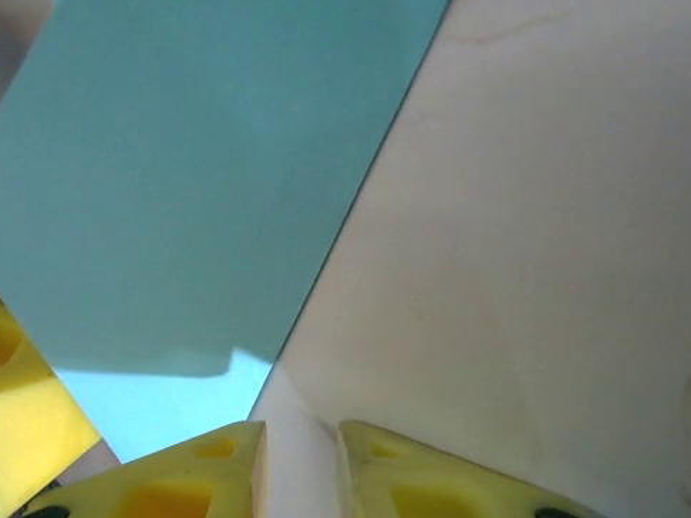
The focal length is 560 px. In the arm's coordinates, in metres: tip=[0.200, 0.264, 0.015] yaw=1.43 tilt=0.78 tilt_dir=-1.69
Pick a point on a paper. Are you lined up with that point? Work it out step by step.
Paper: pixel (191, 123)
Spot straight below the gripper: (327, 428)
Offset right in the picture ≈ -0.018 m
Offset up in the picture ≈ 0.052 m
Picture right, in the arm's axes = (cos(yaw), sin(yaw)) = (cos(1.43), sin(1.43)) = (0.140, 0.990)
Picture up, in the arm's axes = (-sin(yaw), cos(yaw)) = (-0.990, 0.140)
Move = offset right × picture right + offset up × picture up = -0.018 × (0.140, 0.990) + 0.052 × (-0.990, 0.140) = (-0.054, -0.011) m
New position = tip + move = (0.200, 0.264) + (-0.054, -0.011) = (0.146, 0.253) m
Distance to move = √((-0.054)² + (-0.011)²) = 0.055 m
Lined up (within 0.02 m)? 0.055 ≥ 0.02, so no
